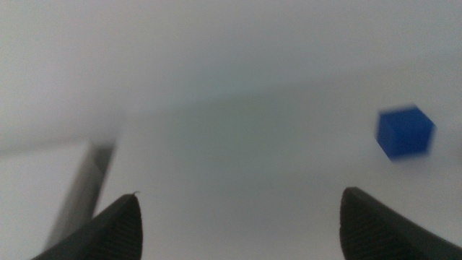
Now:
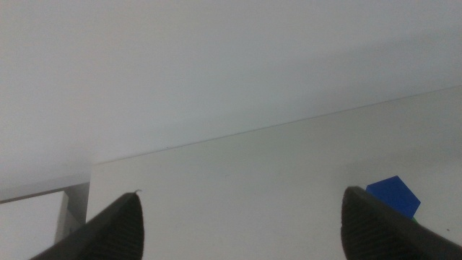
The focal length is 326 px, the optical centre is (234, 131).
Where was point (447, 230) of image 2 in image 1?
out of view
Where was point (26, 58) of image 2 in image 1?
out of view
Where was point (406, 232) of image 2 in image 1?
on the gripper
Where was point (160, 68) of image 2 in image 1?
out of view
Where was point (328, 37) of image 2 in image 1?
out of view
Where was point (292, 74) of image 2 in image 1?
out of view
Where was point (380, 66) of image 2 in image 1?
out of view
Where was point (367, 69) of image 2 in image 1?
out of view
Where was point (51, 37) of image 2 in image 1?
out of view
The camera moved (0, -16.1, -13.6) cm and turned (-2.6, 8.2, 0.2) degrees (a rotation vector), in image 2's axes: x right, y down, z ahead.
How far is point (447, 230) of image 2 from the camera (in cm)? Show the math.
In image 1: out of view, so can't triangulate
Depth ≈ 54.9 cm
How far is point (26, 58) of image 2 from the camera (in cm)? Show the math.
In image 1: out of view, so can't triangulate
Depth ≈ 55.3 cm
